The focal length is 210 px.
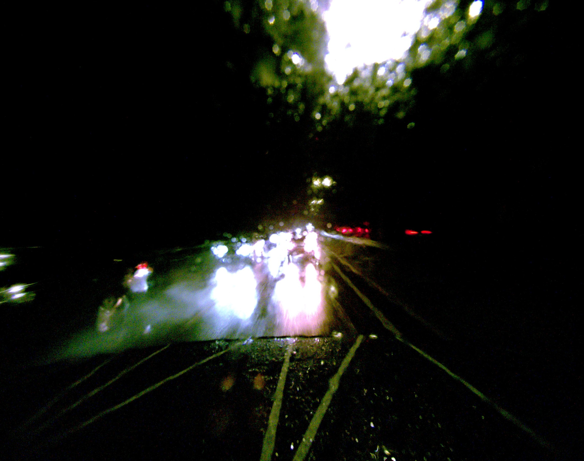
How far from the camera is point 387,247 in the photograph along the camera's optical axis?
8.24 meters

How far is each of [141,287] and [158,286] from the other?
0.25m

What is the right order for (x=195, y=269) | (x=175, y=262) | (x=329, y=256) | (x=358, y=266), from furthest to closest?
1. (x=175, y=262)
2. (x=329, y=256)
3. (x=195, y=269)
4. (x=358, y=266)

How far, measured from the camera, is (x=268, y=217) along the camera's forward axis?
5770 centimetres

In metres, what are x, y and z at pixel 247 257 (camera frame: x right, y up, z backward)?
(-2.32, -1.26, -10.55)

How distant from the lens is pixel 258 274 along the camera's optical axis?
8.06 metres

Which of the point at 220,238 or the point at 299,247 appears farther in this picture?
the point at 220,238

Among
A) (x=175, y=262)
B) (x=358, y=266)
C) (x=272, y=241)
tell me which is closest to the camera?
(x=358, y=266)

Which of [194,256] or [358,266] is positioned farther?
[194,256]

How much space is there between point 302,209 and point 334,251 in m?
3.67

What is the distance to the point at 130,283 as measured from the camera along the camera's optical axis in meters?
2.97

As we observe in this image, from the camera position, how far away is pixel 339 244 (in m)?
16.7

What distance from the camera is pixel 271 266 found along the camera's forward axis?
9748 mm

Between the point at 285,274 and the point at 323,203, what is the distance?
32412 millimetres

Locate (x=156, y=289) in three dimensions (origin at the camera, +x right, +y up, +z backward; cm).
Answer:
(-212, -87, -318)

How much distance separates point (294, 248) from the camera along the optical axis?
11.7 meters

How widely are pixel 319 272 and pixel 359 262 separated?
200cm

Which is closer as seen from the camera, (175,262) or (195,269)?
(195,269)

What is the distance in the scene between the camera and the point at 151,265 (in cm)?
331

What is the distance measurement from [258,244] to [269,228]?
66502 millimetres

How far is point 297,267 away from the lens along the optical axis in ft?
36.5

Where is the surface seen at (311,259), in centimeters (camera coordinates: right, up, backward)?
(103, -147, -1141)

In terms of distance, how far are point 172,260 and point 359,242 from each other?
1232 centimetres
